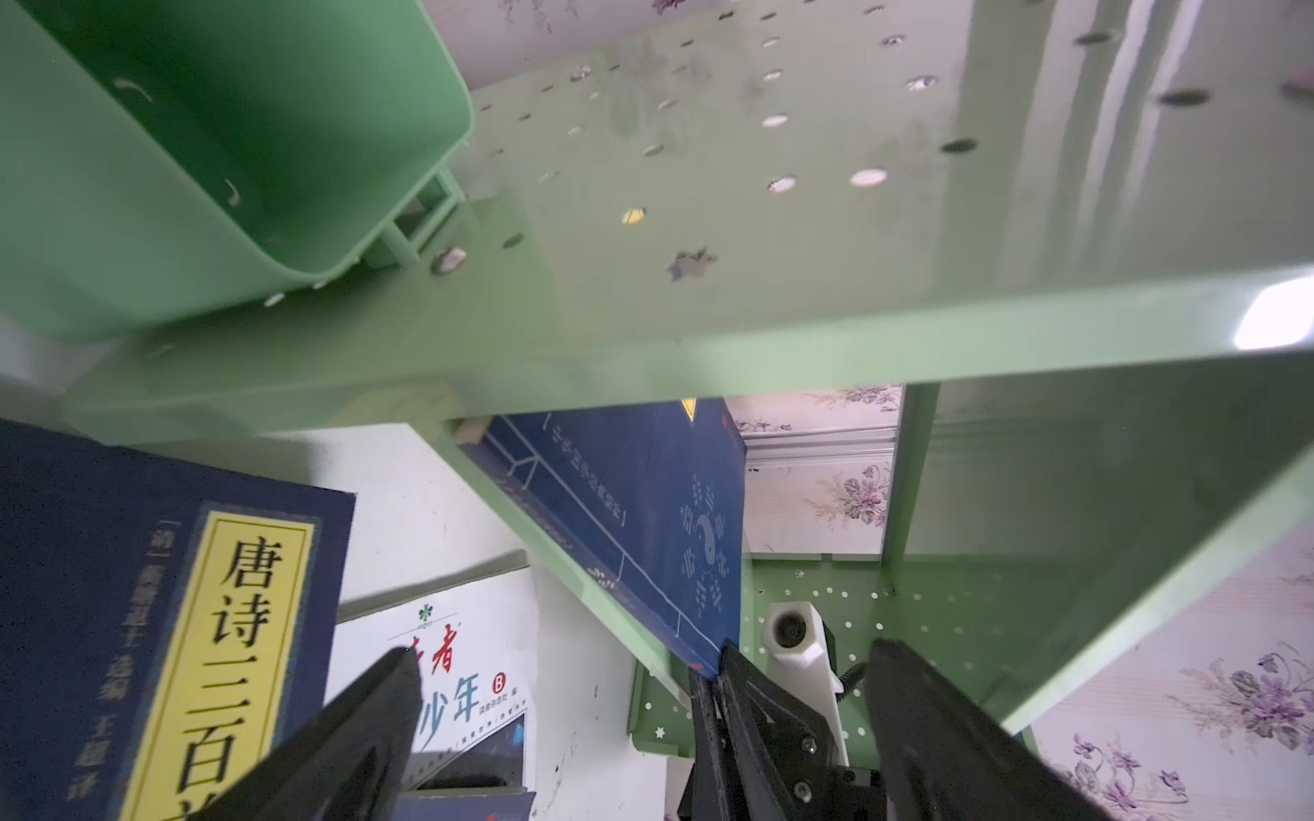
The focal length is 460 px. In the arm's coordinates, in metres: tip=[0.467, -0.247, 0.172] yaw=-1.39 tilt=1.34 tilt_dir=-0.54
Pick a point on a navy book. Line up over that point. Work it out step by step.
Navy book: pixel (627, 480)
Spot straight below the gripper: (209, 650)
Gap right in the picture ≈ 0.047 m
Gap up in the picture ≈ 0.048 m
Picture right, in the arm's axes = (cos(yaw), sin(yaw)) = (cos(-1.39), sin(-1.39)) = (0.180, -0.984)
Picture up, in the arm's axes = (-sin(yaw), cos(yaw)) = (0.984, 0.180)
Move = gap right × picture right + gap up × picture up = 0.047 × (0.180, -0.984) + 0.048 × (0.984, 0.180) = (0.056, -0.038) m
Goal = tip + move = (0.467, -0.247) + (0.056, -0.038) = (0.523, -0.285) m
Length of the move = √(0.056² + (-0.038)²) = 0.068 m
Lined up to begin with (within 0.02 m)? 0.068 ≥ 0.02, so no
